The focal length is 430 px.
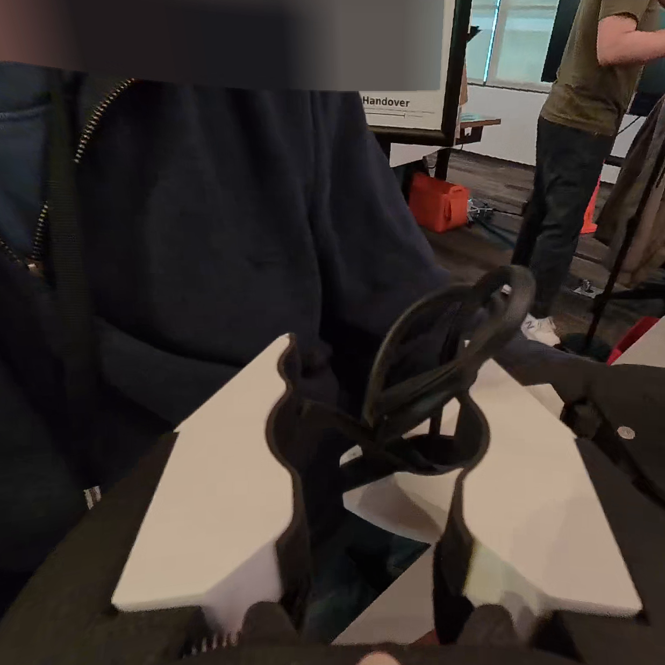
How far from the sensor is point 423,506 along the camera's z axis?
0.440ft

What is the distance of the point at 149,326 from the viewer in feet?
0.874

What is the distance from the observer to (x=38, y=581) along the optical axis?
0.064 m

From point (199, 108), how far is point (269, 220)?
69 mm

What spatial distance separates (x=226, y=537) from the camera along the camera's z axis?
68 millimetres

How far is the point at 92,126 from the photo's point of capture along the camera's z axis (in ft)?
0.792

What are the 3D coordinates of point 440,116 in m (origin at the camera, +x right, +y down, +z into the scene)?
(0.190, -0.359, 0.776)

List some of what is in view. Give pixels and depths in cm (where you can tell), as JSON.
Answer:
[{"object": "dark zipped jacket", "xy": [195, 258], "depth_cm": 27.2}, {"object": "cable", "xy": [424, 370]}]

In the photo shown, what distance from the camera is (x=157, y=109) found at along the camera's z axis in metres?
0.255

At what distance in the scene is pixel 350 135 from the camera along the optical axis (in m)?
0.332

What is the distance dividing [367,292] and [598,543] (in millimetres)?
304

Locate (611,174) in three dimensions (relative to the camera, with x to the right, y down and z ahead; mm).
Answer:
(2379, -1303, 3628)

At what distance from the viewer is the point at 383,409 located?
0.405 feet

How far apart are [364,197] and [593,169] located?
159.8 centimetres

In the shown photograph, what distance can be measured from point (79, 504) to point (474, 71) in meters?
5.988
